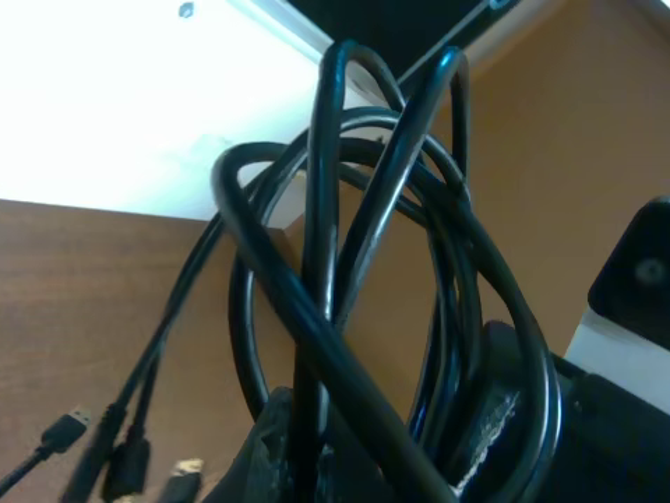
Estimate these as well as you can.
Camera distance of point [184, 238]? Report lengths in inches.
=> 30.9 in
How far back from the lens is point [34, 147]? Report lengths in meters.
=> 0.508 m
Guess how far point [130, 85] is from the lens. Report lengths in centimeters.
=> 50.8 cm
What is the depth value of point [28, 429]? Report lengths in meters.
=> 0.429 m
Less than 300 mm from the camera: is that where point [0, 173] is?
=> No
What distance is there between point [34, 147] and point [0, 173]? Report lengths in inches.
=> 2.2 in
